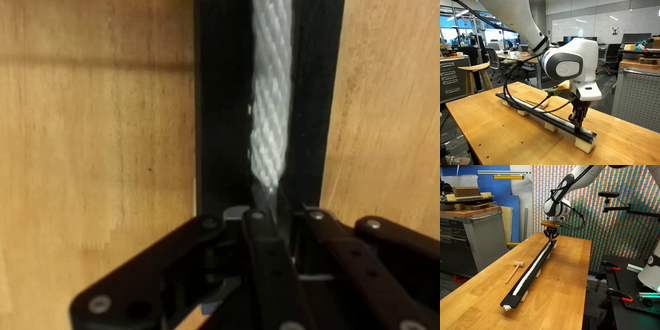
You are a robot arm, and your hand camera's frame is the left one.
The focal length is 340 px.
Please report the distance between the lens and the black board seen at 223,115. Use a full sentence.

From the lens, the black board seen at 223,115 is about 15.8 centimetres away.

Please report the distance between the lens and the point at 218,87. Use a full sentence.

From the lens, the point at 218,87 is about 15.4 centimetres away.

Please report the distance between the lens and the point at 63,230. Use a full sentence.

From the lens, the point at 63,230 is about 23.7 centimetres away.

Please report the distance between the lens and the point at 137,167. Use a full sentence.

From the lens, the point at 137,167 is about 22.6 centimetres away.

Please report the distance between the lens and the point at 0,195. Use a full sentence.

From the lens, the point at 0,195 is about 22.4 centimetres away.

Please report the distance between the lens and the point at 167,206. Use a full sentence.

From the lens, the point at 167,206 is about 23.7 centimetres away.

